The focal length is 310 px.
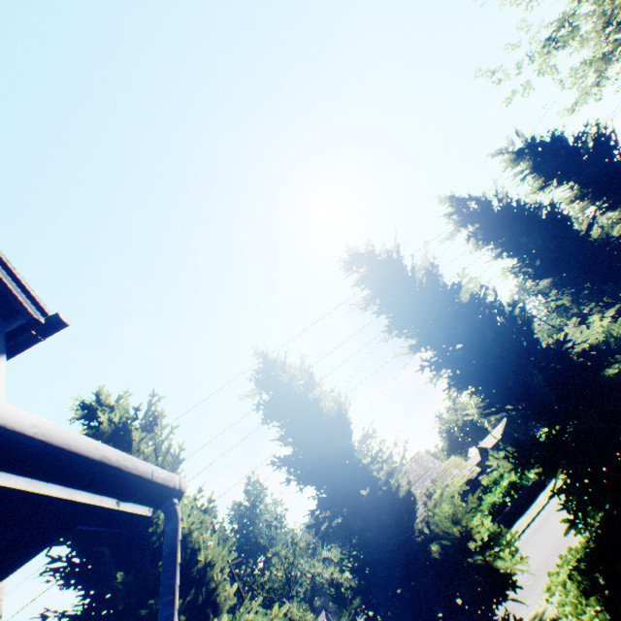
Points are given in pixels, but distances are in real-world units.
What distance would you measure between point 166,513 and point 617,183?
1925 centimetres

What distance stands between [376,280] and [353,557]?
8.19m

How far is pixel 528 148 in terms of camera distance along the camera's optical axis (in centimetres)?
1555

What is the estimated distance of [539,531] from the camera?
15039 millimetres

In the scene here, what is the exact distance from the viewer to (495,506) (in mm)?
21156

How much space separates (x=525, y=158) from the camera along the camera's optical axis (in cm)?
1488

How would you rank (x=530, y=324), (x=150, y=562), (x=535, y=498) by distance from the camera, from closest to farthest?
1. (x=150, y=562)
2. (x=530, y=324)
3. (x=535, y=498)

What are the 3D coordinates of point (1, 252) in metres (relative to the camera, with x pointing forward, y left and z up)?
(4.38, 4.36, 0.81)

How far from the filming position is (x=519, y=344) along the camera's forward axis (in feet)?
28.3

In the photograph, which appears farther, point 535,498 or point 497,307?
point 535,498

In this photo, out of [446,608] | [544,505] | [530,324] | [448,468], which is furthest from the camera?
[448,468]

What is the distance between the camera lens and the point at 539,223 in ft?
38.3

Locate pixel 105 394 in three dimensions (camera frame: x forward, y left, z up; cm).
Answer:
(1072, 708, -290)

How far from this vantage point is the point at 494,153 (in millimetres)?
16812

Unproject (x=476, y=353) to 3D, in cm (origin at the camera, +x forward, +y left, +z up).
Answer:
(903, -484, -126)

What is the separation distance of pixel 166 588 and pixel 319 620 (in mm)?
109236

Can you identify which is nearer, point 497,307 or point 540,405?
point 540,405

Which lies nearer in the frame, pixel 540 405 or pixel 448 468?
pixel 540 405

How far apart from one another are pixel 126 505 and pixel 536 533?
2045 cm

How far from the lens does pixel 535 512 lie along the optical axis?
17828mm

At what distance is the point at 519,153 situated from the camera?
15664 millimetres

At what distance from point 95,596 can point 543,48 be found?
40.0 metres

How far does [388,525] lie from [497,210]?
11.8 meters
